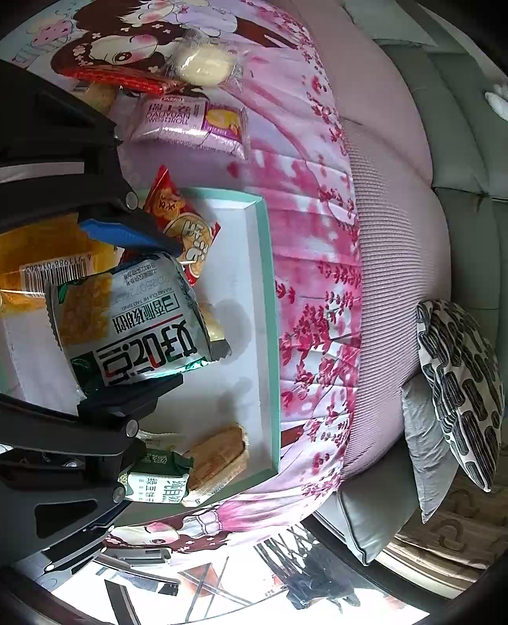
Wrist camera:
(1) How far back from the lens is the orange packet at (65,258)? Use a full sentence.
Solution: Relative to the camera, the orange packet at (65,258) sits at a depth of 109 mm.
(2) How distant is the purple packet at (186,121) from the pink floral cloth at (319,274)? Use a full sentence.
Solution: distance from the pink floral cloth at (319,274) to the purple packet at (186,121) is roughly 203 mm
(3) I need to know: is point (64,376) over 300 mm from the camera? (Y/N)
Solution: N
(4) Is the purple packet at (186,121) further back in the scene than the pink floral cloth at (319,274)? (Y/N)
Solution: N
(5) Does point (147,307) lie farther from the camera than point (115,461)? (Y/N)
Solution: Y
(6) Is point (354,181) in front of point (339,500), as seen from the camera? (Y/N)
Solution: Y
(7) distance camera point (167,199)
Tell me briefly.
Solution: Point (167,199) appears at a camera distance of 126 mm.
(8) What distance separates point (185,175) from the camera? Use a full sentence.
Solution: From the viewpoint of this photo, point (185,175) is 176 mm away.
